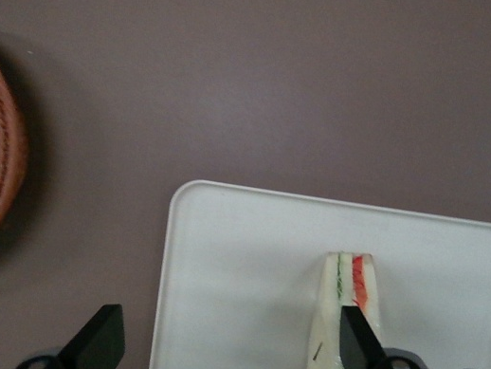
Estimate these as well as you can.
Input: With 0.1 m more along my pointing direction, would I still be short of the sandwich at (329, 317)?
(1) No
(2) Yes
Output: 2
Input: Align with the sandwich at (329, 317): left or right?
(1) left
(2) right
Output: 2
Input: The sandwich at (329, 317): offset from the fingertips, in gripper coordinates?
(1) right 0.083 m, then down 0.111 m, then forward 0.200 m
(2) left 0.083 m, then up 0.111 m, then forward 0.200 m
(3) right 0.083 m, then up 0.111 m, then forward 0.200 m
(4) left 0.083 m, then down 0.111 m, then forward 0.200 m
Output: 1
